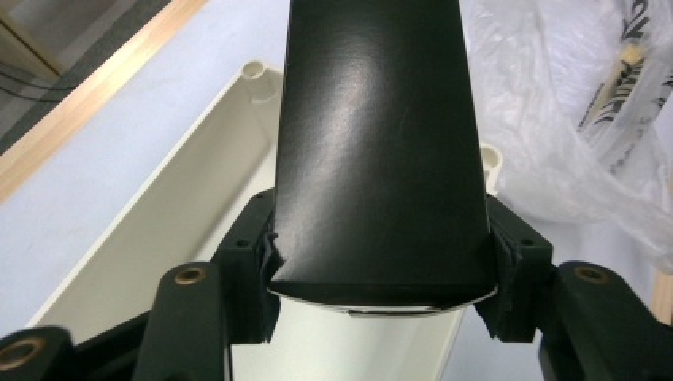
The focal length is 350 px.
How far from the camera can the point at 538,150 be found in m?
0.301

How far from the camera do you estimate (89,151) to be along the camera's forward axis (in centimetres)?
32.3

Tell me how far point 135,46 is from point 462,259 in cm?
45.7

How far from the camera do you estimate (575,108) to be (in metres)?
0.318

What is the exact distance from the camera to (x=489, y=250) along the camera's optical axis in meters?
0.068

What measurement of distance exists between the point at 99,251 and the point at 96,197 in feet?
0.440

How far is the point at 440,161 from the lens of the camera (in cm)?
7.4

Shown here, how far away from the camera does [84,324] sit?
0.207m

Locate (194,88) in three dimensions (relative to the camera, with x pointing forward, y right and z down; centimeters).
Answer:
(35.2, -14.6, -10.5)

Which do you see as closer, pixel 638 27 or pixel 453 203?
pixel 453 203

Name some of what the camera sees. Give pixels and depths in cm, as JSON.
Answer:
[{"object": "box", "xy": [378, 143], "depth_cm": 7.6}]

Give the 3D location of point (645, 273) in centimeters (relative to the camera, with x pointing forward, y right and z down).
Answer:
(25.4, 22.9, 6.2)

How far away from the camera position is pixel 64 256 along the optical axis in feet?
0.922

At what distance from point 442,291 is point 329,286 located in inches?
0.86

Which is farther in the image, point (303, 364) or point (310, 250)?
point (303, 364)

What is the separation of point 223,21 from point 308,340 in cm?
35.3

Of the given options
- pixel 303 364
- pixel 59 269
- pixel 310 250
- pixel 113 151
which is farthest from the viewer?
pixel 113 151

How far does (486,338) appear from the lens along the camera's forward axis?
242 millimetres
